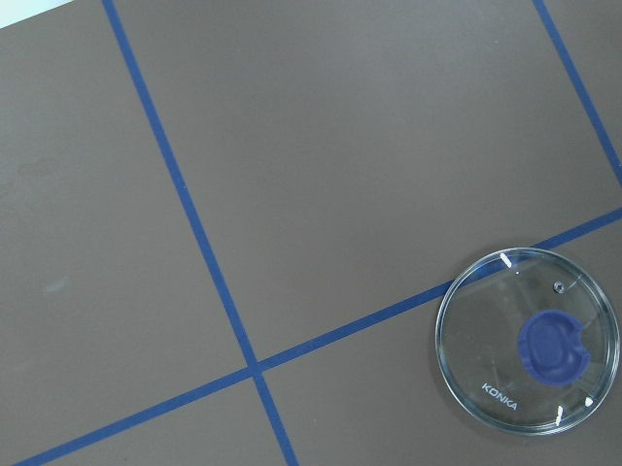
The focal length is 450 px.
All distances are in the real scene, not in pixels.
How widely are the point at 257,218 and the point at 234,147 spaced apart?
7.4 centimetres

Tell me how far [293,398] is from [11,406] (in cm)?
26.2

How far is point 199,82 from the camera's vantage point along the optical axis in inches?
17.42

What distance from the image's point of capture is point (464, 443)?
41.9 centimetres

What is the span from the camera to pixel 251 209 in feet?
1.42

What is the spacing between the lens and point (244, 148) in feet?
1.44

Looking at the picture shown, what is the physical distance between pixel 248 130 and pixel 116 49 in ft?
0.51

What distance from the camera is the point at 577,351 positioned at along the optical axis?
0.38 m

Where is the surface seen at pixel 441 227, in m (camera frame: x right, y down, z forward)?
(0.126, -0.007, 0.435)

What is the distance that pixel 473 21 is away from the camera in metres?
0.45

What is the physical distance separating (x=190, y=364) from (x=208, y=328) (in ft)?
0.12

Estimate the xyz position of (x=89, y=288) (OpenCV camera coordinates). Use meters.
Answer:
(-0.208, 0.051, 0.425)

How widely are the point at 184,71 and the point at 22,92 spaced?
0.16m

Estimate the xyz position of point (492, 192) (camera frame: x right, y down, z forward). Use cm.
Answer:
(17.6, -4.1, 43.8)

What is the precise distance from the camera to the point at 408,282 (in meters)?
0.43

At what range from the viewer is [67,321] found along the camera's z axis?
0.42m

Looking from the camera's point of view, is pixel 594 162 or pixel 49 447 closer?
pixel 49 447

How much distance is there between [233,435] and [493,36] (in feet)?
1.52

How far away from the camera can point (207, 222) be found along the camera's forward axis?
16.99 inches
